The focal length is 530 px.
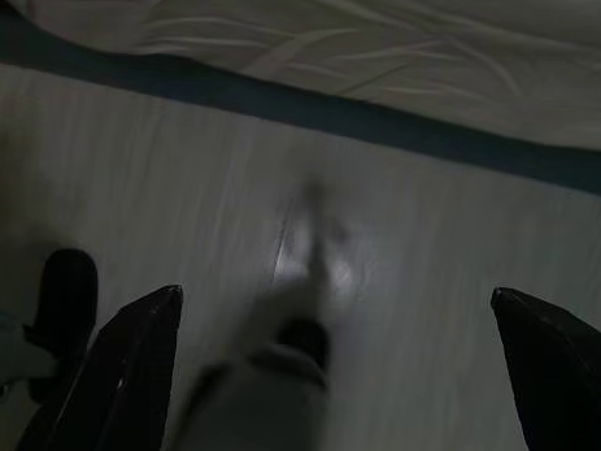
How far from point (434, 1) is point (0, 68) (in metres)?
0.587

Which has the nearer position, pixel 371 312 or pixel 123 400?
pixel 123 400

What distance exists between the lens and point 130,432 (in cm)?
7.8

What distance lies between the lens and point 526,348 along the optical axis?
97 mm

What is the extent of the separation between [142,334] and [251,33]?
0.321 metres

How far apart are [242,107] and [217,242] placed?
0.164 m

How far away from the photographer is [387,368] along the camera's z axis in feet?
2.068

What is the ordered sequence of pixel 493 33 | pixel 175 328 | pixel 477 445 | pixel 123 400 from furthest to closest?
pixel 477 445 > pixel 493 33 > pixel 175 328 > pixel 123 400

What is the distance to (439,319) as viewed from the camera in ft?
2.078

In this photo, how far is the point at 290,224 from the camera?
638mm

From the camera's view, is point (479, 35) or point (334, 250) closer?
point (479, 35)

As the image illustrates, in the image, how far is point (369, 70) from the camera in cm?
38.2

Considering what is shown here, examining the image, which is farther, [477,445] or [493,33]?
[477,445]

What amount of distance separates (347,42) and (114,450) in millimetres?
314

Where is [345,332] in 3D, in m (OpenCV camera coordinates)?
(0.053, 0.128, 0.634)

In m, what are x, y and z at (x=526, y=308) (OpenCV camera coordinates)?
(0.042, 0.015, 0.098)

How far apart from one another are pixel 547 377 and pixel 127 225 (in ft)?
2.005

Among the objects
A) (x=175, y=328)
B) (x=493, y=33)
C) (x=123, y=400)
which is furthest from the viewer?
(x=493, y=33)

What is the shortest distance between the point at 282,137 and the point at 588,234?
1.258 feet

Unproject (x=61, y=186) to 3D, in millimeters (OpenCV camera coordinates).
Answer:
(-296, -48, 648)

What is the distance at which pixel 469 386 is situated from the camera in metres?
0.627

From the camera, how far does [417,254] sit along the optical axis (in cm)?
63.5

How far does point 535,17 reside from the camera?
0.895 ft
